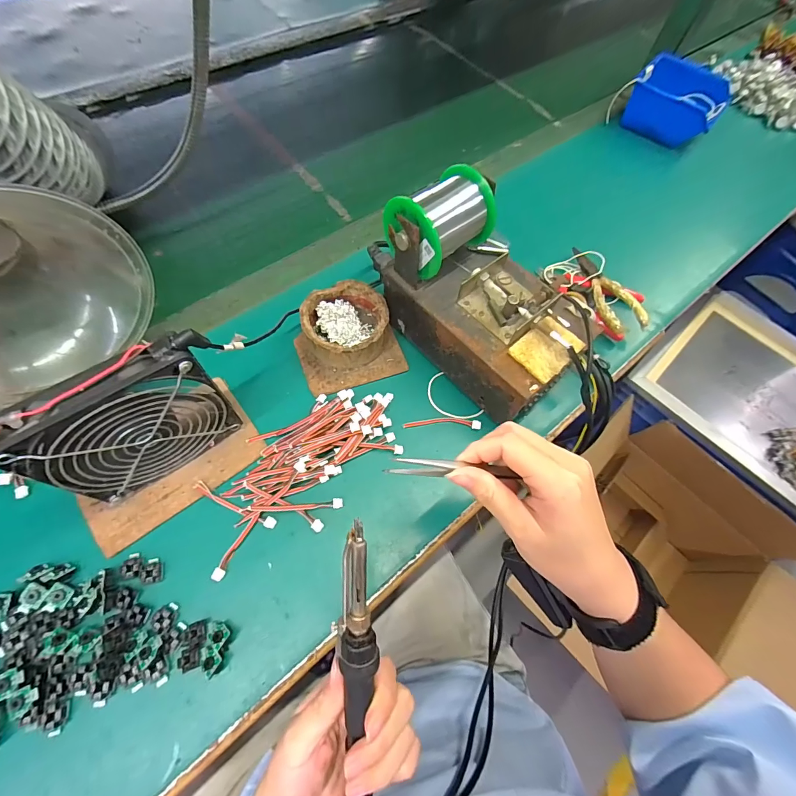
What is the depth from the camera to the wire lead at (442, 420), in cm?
36.2
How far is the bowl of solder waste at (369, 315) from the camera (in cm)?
38.2
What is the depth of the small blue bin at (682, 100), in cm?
59.3
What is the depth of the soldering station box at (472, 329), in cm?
36.7
